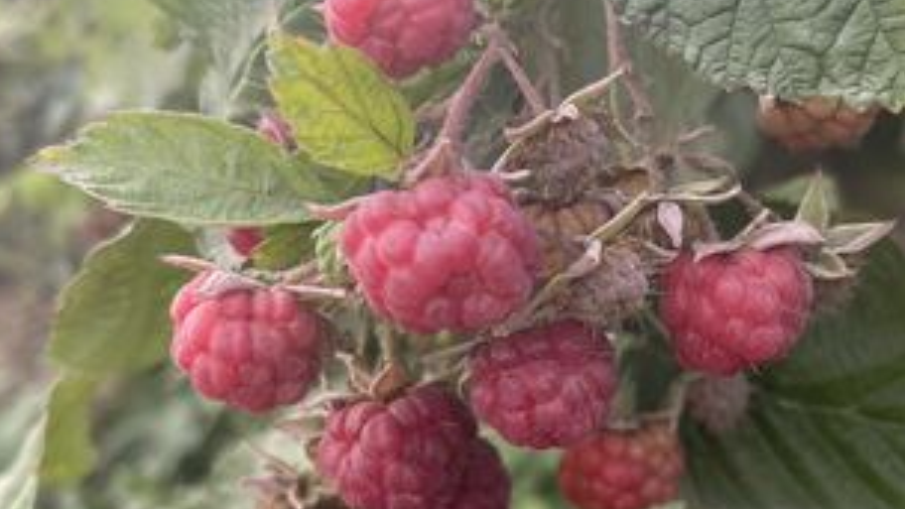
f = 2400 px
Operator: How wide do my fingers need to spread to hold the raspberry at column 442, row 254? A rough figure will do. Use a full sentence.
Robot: The estimated width of the raspberry at column 442, row 254 is 2 centimeters.
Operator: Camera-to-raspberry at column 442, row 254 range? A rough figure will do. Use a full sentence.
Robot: From the viewpoint of this photo, the raspberry at column 442, row 254 is 23 centimeters away.
